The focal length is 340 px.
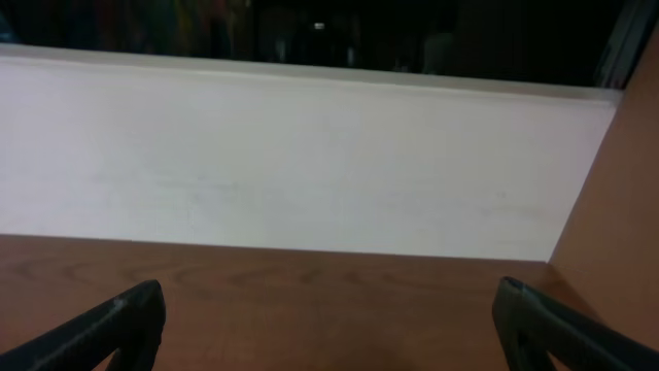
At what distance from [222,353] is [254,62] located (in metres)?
0.510

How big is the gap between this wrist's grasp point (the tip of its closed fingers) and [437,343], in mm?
527

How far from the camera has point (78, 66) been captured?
1.900 feet

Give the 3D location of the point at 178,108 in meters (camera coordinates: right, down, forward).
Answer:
(-0.271, -0.138, 0.611)

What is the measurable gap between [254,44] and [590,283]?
0.802 m

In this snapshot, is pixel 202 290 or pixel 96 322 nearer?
pixel 96 322

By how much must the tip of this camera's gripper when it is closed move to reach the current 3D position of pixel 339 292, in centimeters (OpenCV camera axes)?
(2.4, 16.9, 53.5)

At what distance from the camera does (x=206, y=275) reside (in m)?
0.644

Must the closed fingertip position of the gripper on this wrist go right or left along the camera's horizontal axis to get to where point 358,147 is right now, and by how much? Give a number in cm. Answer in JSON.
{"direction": "right", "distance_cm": 6.3}

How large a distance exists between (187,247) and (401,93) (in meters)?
0.540

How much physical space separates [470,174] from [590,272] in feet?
0.993

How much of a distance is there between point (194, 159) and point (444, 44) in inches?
21.12

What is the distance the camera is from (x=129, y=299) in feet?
0.263

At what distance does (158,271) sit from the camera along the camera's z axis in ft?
2.108

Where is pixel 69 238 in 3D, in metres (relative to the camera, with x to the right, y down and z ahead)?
(-0.552, 0.117, 0.711)

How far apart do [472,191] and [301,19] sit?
0.479m

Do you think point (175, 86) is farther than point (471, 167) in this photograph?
No

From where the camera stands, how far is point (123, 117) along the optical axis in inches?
24.24

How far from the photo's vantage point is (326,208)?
700 mm

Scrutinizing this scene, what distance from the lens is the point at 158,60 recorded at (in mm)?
610

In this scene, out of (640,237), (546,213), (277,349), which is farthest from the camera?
(546,213)

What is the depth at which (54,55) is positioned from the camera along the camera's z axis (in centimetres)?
58.6

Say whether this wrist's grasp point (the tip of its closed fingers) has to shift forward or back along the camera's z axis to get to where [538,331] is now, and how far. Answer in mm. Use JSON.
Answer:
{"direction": "back", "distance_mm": 19}

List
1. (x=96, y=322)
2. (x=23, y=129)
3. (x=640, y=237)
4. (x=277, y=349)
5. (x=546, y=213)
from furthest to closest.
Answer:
(x=546, y=213)
(x=23, y=129)
(x=640, y=237)
(x=277, y=349)
(x=96, y=322)

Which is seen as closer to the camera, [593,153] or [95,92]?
[95,92]

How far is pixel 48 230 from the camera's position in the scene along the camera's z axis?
0.708 m

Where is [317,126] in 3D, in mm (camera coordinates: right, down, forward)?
(-17, -109, 630)
